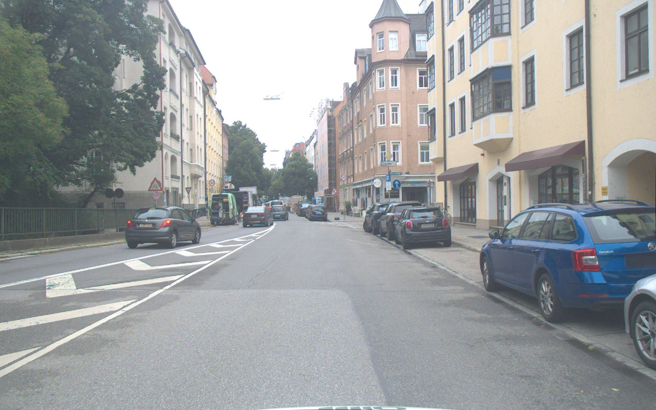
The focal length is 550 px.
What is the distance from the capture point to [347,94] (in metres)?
75.9

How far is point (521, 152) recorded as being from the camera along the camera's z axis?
23478 millimetres

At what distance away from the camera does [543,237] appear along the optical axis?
26.0 feet

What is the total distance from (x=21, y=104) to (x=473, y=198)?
22.2 metres

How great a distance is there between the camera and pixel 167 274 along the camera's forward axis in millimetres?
12621

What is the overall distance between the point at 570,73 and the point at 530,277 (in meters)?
13.9

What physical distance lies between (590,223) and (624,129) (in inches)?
442

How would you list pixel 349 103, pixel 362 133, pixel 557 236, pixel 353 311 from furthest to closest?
1. pixel 349 103
2. pixel 362 133
3. pixel 353 311
4. pixel 557 236

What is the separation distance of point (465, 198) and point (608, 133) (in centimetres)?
1510

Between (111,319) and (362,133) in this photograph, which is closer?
(111,319)

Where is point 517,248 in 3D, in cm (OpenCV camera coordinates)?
(283, 69, 850)

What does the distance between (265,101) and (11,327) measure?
3995 cm

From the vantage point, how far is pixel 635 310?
5.67 m

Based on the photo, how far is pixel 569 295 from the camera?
6.69 m

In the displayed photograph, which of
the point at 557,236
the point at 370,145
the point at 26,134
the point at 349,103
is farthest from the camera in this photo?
the point at 349,103

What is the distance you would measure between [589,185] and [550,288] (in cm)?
1246

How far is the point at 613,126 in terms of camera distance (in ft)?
55.2

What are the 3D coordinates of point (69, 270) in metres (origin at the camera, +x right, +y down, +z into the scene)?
(-6.45, 1.61, 13.49)

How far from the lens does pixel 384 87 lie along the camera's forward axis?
51.5 meters

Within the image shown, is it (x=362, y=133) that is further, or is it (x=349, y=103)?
(x=349, y=103)

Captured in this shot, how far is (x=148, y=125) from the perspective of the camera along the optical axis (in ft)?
105

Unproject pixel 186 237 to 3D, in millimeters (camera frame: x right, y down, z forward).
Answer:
(-6040, 1397, 22643)

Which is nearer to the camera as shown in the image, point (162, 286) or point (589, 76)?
point (162, 286)
